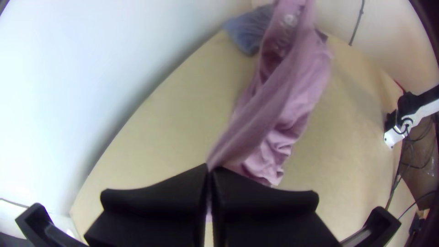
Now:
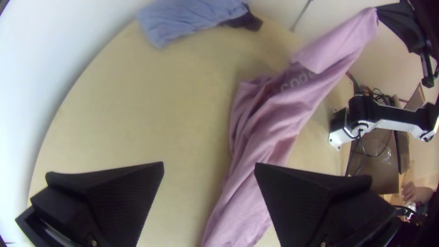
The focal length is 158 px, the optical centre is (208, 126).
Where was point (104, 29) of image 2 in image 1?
[187, 36]
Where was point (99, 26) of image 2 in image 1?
[183, 34]
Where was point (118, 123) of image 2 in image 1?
[216, 109]
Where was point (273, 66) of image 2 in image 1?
[339, 74]
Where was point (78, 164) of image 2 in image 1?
[169, 141]
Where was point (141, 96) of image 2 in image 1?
[237, 90]
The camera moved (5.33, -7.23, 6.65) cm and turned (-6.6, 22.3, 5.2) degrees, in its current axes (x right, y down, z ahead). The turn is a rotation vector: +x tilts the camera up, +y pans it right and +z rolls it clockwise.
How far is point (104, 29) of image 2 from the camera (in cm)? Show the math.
In image 1: (187, 36)
Lens distortion: too large to triangulate
Depth ≈ 43.3 cm
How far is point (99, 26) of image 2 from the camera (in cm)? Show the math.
In image 1: (183, 34)
Lens distortion: too large to triangulate
Depth ≈ 40.4 cm
